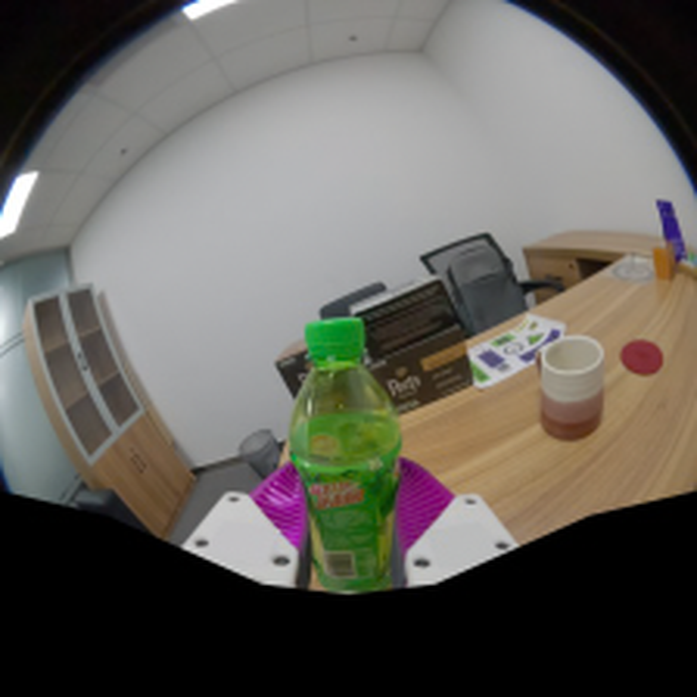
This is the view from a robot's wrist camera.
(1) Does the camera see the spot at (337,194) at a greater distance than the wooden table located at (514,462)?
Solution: Yes.
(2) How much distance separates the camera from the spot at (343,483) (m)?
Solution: It's roughly 0.094 meters from the lens.
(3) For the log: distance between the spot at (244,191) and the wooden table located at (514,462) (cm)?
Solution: Close to 179.7 centimeters.
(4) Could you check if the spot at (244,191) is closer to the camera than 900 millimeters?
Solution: No.
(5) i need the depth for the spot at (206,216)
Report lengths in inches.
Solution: Its depth is about 56.0 inches.
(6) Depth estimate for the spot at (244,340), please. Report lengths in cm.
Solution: 167.2 centimeters or so.
